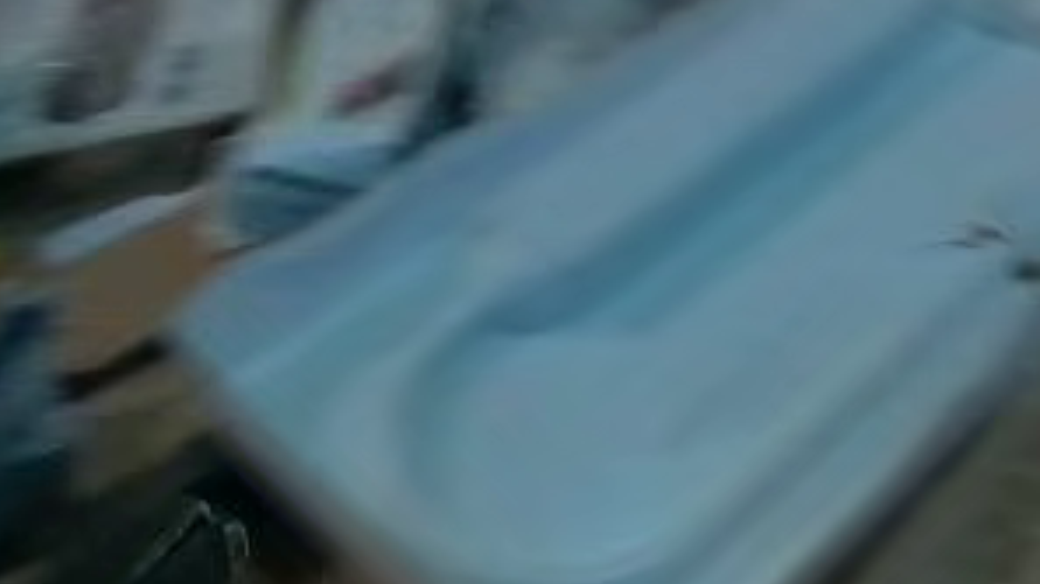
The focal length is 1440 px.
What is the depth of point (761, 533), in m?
0.227
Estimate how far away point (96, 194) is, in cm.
35.9
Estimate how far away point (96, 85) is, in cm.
38.3
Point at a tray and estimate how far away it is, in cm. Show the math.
Position in the image: (719, 326)
Endpoints: (581, 80), (947, 457)
Apparent span = sqrt((947 - 581)**2 + (457 - 80)**2) = 525 px
Actual span ~ 10.1 cm
Distance from the camera = focal length * actual span / apparent span = 1440 * 10.1 / 525 = 27.7 cm
